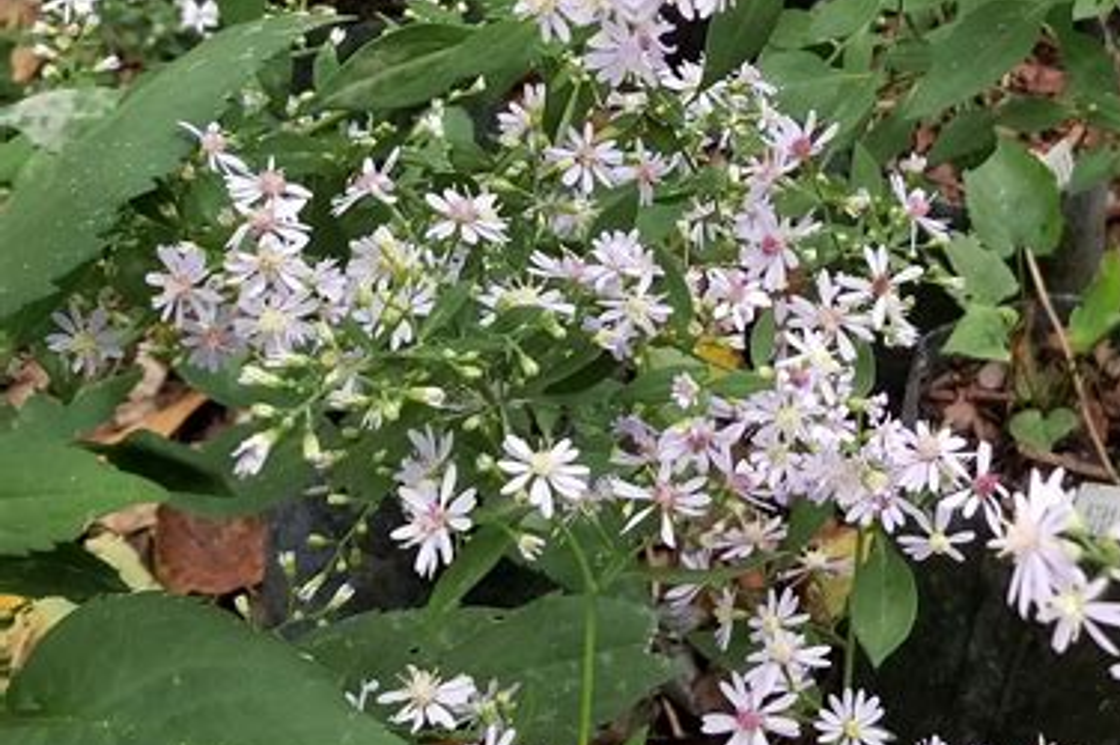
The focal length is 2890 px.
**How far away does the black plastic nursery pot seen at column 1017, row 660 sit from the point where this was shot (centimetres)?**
121.5

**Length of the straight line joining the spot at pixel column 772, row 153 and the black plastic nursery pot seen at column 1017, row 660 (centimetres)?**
34.5

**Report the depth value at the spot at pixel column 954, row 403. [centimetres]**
127.9

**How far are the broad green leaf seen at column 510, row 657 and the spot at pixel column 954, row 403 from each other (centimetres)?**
41.8

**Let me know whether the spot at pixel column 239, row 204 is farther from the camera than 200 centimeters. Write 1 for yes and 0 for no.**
0

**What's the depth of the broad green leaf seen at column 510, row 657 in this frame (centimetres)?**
90.9

